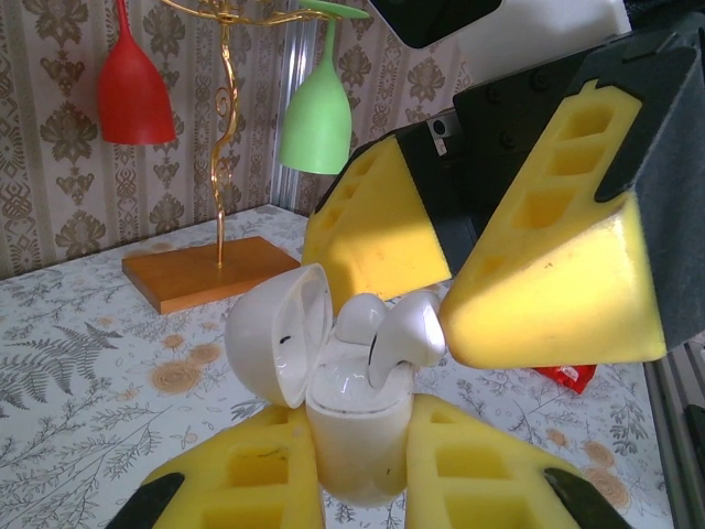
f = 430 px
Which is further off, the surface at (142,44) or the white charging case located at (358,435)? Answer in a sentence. From the camera's viewpoint, the farther of the surface at (142,44) and the white charging case located at (358,435) is the surface at (142,44).
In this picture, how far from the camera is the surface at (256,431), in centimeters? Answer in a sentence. The surface at (256,431) appears at a camera distance of 7 centimeters.
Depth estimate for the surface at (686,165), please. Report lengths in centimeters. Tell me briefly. The surface at (686,165) is at a depth of 8 centimeters.
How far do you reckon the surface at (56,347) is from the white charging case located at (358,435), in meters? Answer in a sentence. A straight line from the surface at (56,347) to the white charging case located at (358,435) would be 0.45 meters long.
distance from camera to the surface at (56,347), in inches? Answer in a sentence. Seen from the camera, the surface at (56,347) lies at a depth of 16 inches.
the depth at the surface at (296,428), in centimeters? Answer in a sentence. The distance from the camera to the surface at (296,428) is 7 centimeters.
